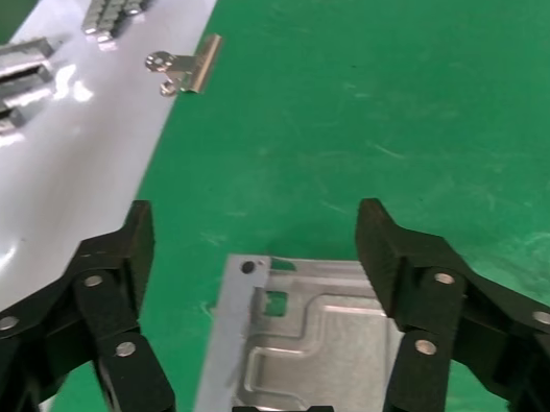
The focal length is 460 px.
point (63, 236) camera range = 485 mm
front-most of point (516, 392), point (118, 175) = Point (516, 392)
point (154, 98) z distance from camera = 581 mm
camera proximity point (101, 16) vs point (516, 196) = Point (516, 196)
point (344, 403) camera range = 225 mm
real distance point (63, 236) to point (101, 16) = 414 mm
